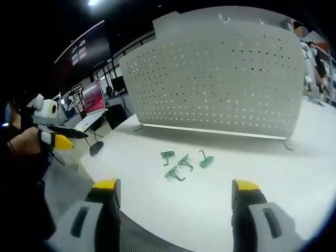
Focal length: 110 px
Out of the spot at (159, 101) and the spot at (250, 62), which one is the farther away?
the spot at (159, 101)
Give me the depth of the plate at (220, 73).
27.3 centimeters
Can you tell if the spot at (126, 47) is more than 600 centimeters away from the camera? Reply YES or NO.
NO
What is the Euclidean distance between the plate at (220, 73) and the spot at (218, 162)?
25.4 centimeters
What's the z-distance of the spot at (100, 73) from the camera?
445.3 centimeters
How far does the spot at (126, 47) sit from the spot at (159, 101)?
476.1 centimeters
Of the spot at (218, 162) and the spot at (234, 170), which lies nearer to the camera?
the spot at (234, 170)
